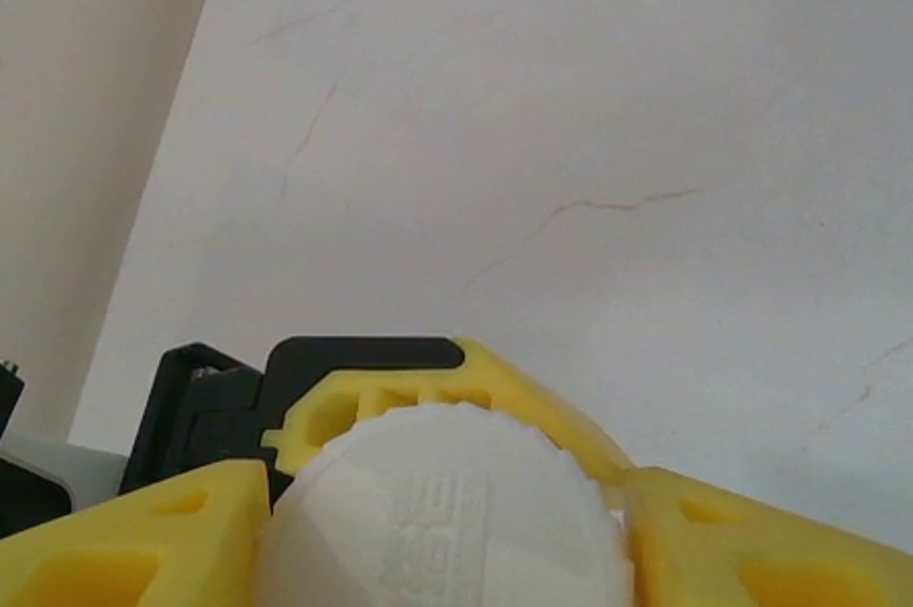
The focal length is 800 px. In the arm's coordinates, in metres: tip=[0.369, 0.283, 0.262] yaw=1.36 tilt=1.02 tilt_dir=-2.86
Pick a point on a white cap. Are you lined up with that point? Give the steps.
White cap: pixel (447, 569)
Going straight down, the gripper lands at: (447, 507)
Error right in the picture ~ 0.009 m
Error up in the picture ~ -0.006 m
Picture right, in the arm's axes = (cos(yaw), sin(yaw)) = (cos(1.36), sin(1.36)) = (0.209, 0.978)
Picture up, in the arm's axes = (-sin(yaw), cos(yaw)) = (-0.978, 0.209)
Move = error right * picture right + error up * picture up = 0.009 * (0.209, 0.978) + (-0.006) * (-0.978, 0.209) = (0.008, 0.008) m
New position = tip + move = (0.369, 0.283) + (0.008, 0.008) = (0.377, 0.291) m
Length of the move = sqrt(0.008**2 + 0.008**2) = 0.011 m
Lined up (within 0.02 m)? 0.011 < 0.02, so yes
